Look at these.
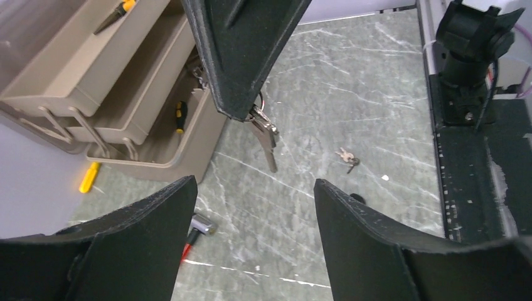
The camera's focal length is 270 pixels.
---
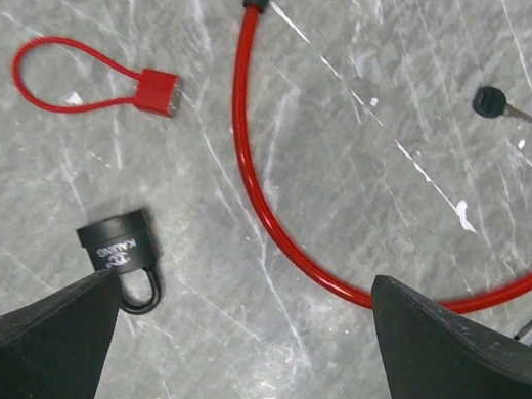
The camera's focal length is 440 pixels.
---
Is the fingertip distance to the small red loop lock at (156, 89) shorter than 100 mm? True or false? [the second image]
false

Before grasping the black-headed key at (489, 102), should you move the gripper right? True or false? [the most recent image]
true

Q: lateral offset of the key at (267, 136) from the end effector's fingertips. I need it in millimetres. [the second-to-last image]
7 mm to the right

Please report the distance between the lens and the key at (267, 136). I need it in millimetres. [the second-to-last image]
around 124 mm

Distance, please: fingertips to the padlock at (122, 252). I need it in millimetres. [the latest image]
around 242 mm

